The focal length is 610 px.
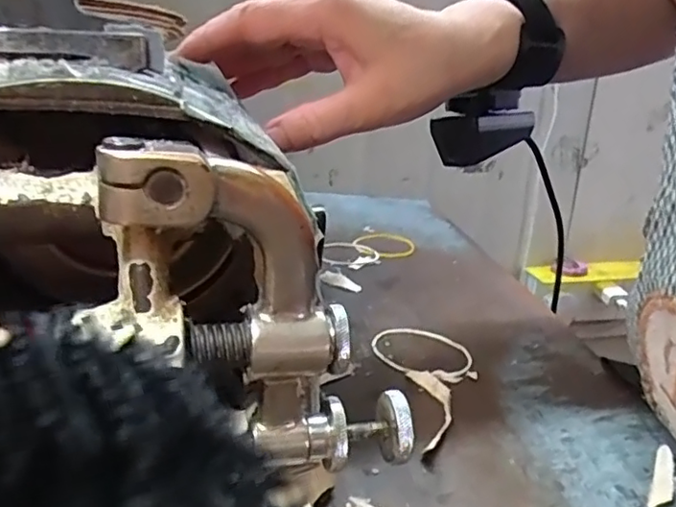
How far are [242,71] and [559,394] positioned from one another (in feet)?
0.777

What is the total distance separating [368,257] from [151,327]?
1.041 ft

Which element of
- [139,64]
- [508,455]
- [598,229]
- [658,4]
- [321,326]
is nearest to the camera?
[321,326]

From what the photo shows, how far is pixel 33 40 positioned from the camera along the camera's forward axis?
0.206 meters

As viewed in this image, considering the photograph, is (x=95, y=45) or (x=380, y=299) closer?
(x=95, y=45)

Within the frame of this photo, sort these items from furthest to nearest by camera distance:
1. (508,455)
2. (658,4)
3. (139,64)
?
(658,4) > (508,455) > (139,64)

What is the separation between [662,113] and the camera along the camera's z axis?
0.926 m

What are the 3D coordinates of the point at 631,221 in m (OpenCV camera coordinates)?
(0.488, -0.053, 0.977)

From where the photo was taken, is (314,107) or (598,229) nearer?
(314,107)

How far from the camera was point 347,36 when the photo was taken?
10.98 inches

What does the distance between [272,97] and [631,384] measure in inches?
10.06

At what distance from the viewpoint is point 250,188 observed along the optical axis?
168mm

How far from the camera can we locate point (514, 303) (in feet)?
1.356

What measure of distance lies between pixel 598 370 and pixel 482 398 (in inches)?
3.03

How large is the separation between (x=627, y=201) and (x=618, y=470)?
2.703 ft

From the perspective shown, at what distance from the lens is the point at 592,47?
353mm

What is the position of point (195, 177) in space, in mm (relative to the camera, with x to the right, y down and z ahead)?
(-36, -20, 160)

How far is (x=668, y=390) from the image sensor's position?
21.4 cm

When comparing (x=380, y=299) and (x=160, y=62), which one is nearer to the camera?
(x=160, y=62)

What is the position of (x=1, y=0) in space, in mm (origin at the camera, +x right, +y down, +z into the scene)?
(-113, -86, 216)

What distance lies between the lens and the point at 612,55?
1.182ft

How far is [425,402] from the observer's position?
0.291 m

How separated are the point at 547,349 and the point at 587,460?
4.12 inches
